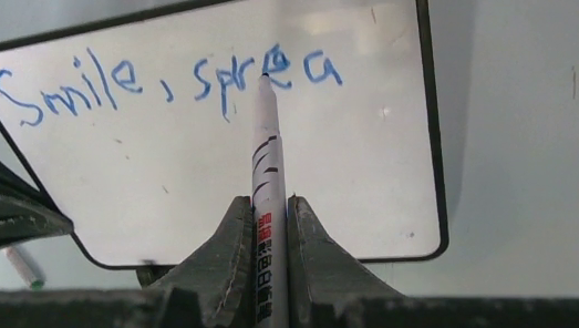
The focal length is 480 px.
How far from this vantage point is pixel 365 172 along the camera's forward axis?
0.282m

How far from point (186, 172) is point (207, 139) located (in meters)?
0.031

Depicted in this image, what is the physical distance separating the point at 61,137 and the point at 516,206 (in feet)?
1.063

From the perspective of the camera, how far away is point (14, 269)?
473mm

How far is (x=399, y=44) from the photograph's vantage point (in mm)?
237

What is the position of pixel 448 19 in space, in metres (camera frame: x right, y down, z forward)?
(0.131, -0.119, 0.391)

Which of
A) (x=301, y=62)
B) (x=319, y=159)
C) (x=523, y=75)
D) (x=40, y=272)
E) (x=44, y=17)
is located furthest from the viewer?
(x=44, y=17)

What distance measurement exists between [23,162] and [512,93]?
14.46 inches

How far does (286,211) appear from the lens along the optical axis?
0.404 feet

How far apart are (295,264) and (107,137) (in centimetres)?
25.3

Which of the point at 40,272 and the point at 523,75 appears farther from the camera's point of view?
the point at 40,272

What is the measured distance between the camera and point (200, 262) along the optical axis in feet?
0.291

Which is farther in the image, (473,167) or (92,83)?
(473,167)

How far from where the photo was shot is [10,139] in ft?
1.092

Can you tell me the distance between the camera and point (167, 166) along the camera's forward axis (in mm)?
312

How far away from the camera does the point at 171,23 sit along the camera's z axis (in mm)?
263

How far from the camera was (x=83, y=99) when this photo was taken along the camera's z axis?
30.1 cm

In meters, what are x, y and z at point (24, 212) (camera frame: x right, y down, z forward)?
(-0.201, 0.037, 0.355)

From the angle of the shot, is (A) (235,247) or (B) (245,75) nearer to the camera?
(A) (235,247)

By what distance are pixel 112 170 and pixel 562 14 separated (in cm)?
35.3

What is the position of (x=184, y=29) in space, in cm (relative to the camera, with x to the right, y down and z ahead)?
(-5.9, -7.5, 26.2)

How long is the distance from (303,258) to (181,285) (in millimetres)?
25

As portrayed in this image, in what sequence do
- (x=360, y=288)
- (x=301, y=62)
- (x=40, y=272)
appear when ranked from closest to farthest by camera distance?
(x=360, y=288)
(x=301, y=62)
(x=40, y=272)
